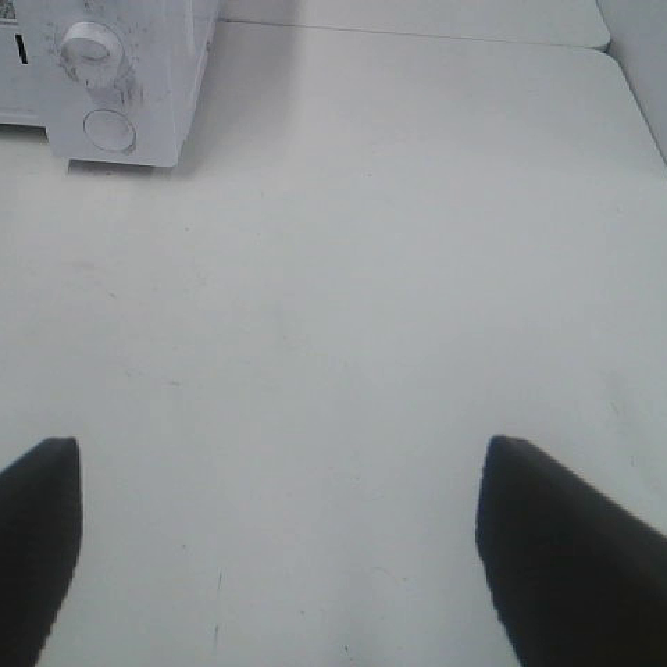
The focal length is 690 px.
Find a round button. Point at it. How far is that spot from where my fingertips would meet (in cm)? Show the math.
Where the fingertips would meet: at (284, 487), depth ≈ 12.0 cm
Round button: at (109, 128), depth ≈ 49.2 cm
Forward = object depth - fingertip depth = 49.2 - 12.0 = 37.2 cm
Right of the fingertips ≈ -12.3 cm
Down from the fingertips ≈ -15.7 cm
Total distance = √(forward² + right² + down²) = √(37.2² + (-12.3)² + (-15.7)²) = 42.2 cm
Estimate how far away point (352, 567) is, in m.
0.352
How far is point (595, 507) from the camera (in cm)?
9.3
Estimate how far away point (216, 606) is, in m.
0.337
